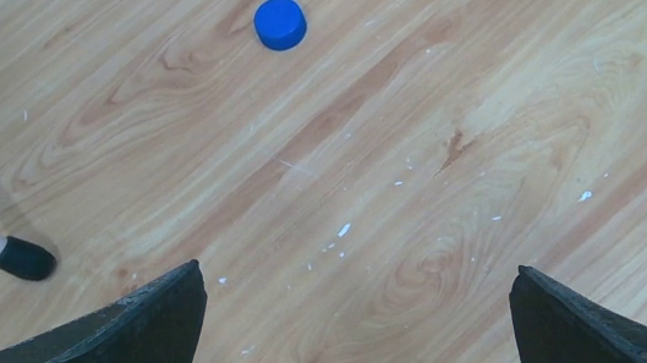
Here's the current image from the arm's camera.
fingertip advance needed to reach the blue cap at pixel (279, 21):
20 cm
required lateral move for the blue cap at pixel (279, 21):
left
